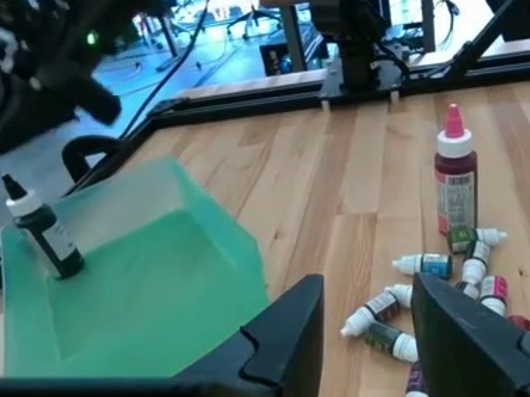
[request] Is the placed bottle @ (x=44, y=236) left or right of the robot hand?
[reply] left
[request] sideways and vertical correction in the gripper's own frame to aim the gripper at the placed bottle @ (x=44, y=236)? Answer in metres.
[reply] left 0.293 metres, then down 0.114 metres
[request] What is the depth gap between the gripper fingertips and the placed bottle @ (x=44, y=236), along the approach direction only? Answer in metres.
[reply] 0.313 metres
